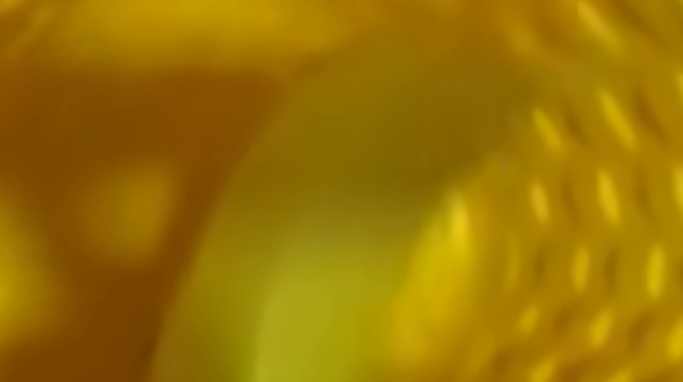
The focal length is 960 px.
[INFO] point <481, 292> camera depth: 24.8cm
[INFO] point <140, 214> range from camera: 22.5cm
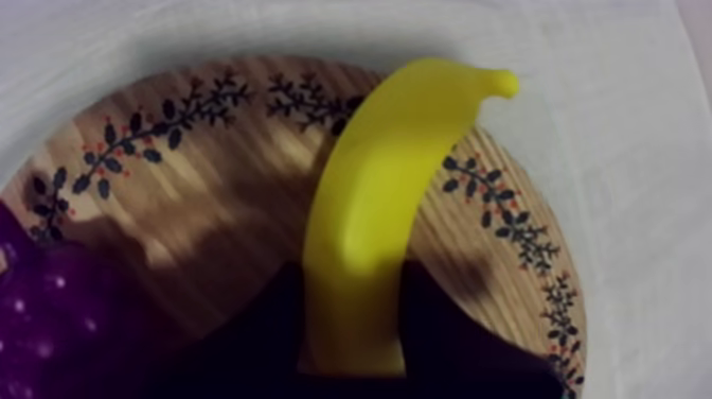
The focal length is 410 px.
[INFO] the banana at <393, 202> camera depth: 13.1cm
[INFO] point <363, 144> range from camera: 13.1cm
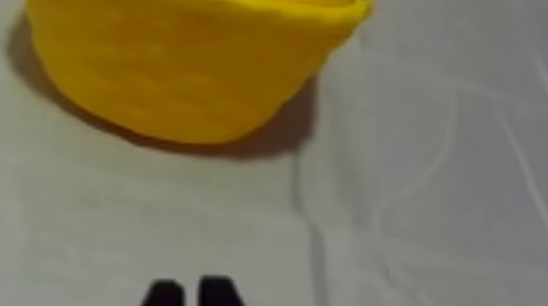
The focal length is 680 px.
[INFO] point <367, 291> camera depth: 33.7cm
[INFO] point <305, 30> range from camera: 29.6cm
